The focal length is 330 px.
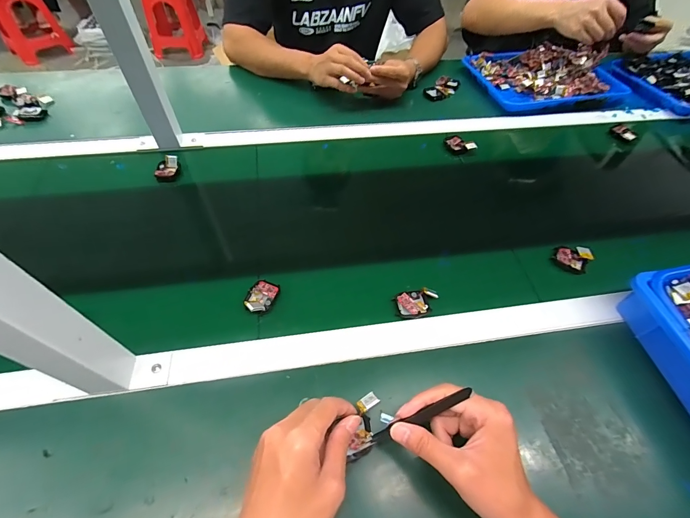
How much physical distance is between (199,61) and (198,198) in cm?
219.1

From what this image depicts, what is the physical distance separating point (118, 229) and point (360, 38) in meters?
0.779

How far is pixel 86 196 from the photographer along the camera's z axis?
636 mm

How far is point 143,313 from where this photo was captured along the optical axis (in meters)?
0.409

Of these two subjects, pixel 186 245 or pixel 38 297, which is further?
pixel 186 245

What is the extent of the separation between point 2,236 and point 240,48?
0.600 m

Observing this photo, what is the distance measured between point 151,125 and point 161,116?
25 mm

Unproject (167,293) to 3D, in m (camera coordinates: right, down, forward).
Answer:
(-0.229, 0.044, 0.429)

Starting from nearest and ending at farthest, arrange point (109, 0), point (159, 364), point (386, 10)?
point (159, 364)
point (109, 0)
point (386, 10)

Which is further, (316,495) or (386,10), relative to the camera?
(386,10)

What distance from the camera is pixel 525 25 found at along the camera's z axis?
2.574 ft

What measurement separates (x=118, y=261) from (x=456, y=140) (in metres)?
0.769

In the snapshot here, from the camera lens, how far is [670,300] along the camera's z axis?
389 mm

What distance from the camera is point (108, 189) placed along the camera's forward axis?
2.167 ft

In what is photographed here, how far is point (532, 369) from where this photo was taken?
1.298 feet

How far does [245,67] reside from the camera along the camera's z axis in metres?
0.779

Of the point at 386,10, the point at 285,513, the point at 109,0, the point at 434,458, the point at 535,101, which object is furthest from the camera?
the point at 386,10

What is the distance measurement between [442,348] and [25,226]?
72.0cm

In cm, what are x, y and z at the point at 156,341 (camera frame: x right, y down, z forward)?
(-23.2, 10.2, 40.8)

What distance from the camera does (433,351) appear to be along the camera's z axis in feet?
1.348

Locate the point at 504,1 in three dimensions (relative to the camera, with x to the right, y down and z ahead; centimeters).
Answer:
(38.1, -61.5, 79.5)

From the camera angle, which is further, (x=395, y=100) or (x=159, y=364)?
(x=395, y=100)

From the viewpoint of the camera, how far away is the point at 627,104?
0.764 meters
